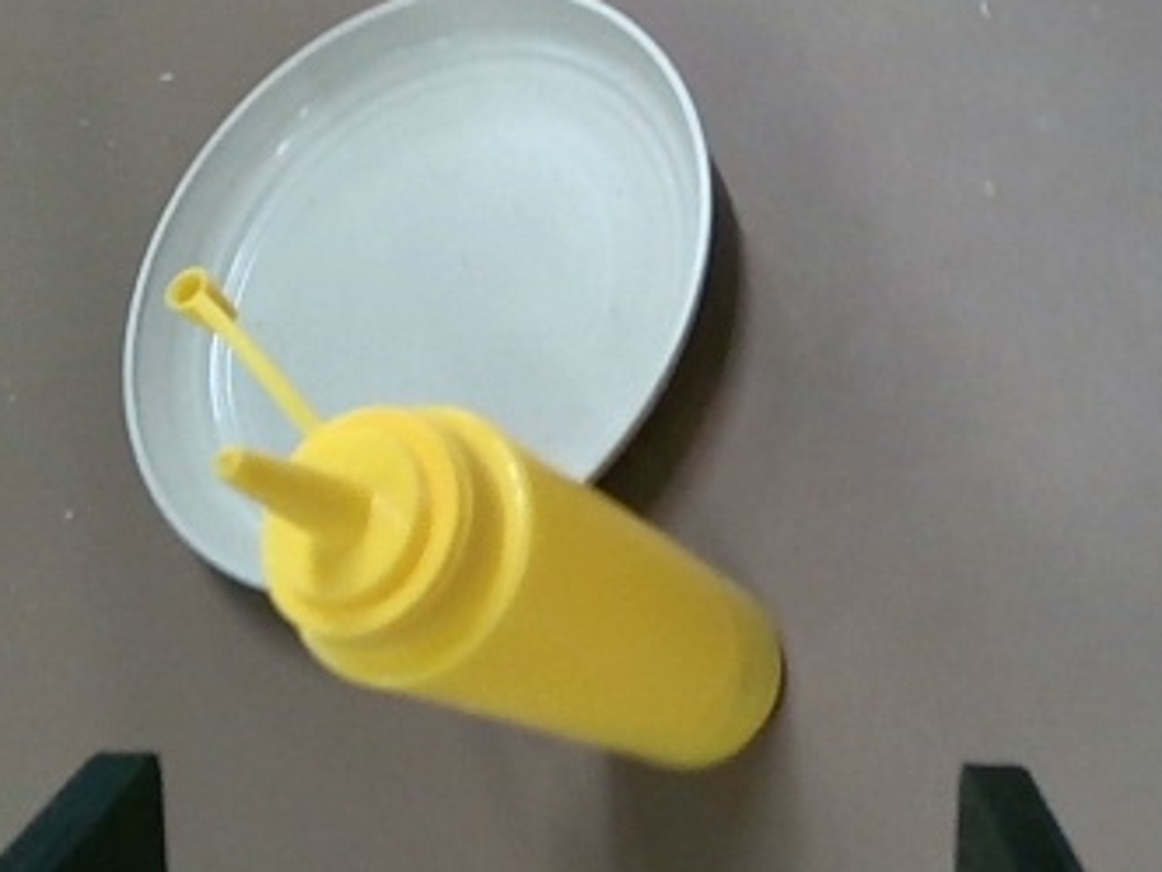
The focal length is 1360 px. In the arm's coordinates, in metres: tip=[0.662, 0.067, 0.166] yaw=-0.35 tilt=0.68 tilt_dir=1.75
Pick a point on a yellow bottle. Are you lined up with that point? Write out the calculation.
Yellow bottle: at (449, 572)
Going straight down, the gripper lands at: (892, 863)
Offset right in the picture ≈ -0.031 m
Offset up in the picture ≈ 0.036 m
Picture right, in the arm's axes = (cos(yaw), sin(yaw)) = (cos(-0.35), sin(-0.35)) = (0.939, -0.343)
Picture up, in the arm's axes = (-sin(yaw), cos(yaw)) = (0.343, 0.939)
Move = offset right * picture right + offset up * picture up = -0.031 * (0.939, -0.343) + 0.036 * (0.343, 0.939) = (-0.017, 0.044) m
Target = tip + move = (0.662, 0.067) + (-0.017, 0.044) = (0.645, 0.111) m
Distance to move = sqrt((-0.017)^2 + 0.044^2) = 0.047 m
Lined up (within 0.02 m)? 0.047 >= 0.02, so no
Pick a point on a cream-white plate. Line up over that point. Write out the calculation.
Cream-white plate: at (456, 208)
Going straight down, the gripper lands at: (892, 863)
Offset right in the picture ≈ -0.120 m
Offset up in the picture ≈ 0.195 m
Picture right, in the arm's axes = (cos(yaw), sin(yaw)) = (cos(-0.35), sin(-0.35)) = (0.939, -0.343)
Picture up, in the arm's axes = (-sin(yaw), cos(yaw)) = (0.343, 0.939)
Move = offset right * picture right + offset up * picture up = -0.120 * (0.939, -0.343) + 0.195 * (0.343, 0.939) = (-0.046, 0.224) m
Target = tip + move = (0.662, 0.067) + (-0.046, 0.224) = (0.616, 0.291) m
Distance to move = sqrt((-0.046)^2 + 0.224^2) = 0.229 m
Lined up already (within 0.02 m)? 0.229 >= 0.02, so no
